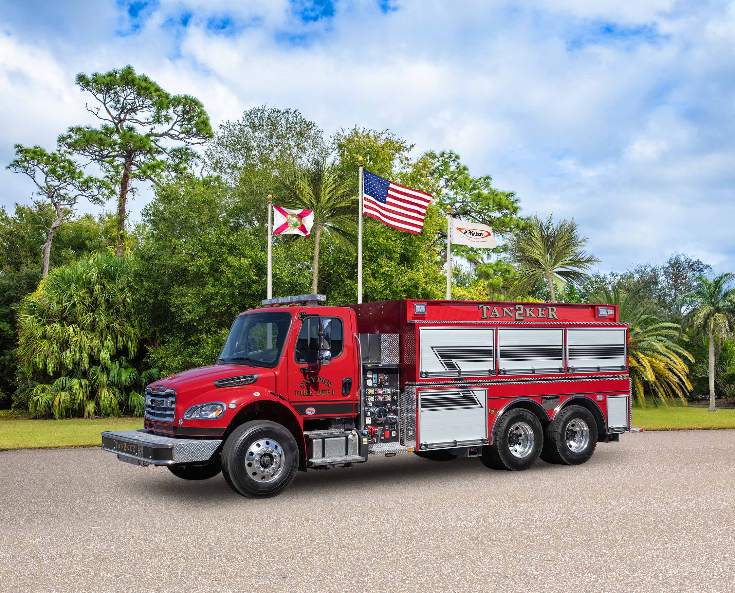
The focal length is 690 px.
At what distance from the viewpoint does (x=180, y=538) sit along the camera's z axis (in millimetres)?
6699

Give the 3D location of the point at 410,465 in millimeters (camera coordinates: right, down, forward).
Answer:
(731, 2886, 11711)

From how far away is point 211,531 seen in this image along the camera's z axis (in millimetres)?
6977

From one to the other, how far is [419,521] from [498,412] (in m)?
3.73

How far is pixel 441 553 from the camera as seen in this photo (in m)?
6.11

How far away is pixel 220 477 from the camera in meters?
10.4

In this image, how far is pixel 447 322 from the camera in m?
10.4

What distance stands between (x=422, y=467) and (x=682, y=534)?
5.27m

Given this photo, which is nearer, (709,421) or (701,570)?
(701,570)

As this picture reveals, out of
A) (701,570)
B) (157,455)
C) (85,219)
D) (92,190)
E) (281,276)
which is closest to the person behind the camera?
(701,570)

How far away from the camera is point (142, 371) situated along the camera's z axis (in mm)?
22938

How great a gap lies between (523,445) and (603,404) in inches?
78.7

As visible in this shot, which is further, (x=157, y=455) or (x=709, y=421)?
(x=709, y=421)

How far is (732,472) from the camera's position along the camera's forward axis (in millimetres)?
10719

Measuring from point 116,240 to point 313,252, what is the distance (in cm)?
2025

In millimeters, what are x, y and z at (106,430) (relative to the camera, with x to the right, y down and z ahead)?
(-6534, 3353, 17234)

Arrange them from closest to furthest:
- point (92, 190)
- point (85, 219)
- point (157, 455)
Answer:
1. point (157, 455)
2. point (92, 190)
3. point (85, 219)

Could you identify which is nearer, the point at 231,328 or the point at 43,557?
the point at 43,557

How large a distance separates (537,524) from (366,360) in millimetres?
3831

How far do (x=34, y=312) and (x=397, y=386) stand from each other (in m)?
16.9

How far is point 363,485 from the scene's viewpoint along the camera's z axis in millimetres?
9750

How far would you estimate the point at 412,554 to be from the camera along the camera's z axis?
609 cm

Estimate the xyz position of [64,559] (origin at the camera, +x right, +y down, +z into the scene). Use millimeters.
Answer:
(-2627, 2280, 5957)
